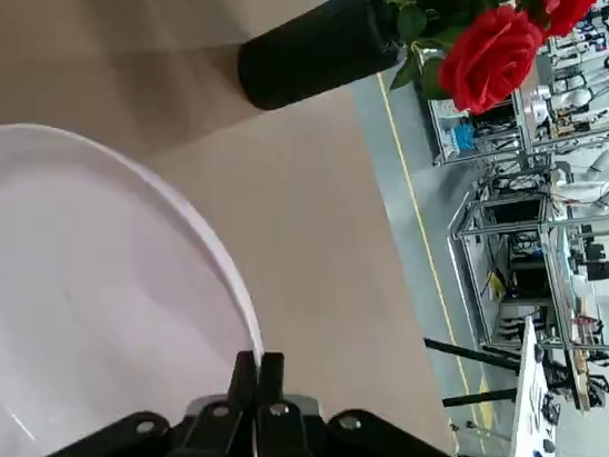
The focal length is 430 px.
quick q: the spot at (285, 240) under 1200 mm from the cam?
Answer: yes
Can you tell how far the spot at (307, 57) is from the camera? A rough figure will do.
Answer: Estimated at 492 mm.
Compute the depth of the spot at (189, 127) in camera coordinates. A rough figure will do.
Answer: Maybe 464 mm.
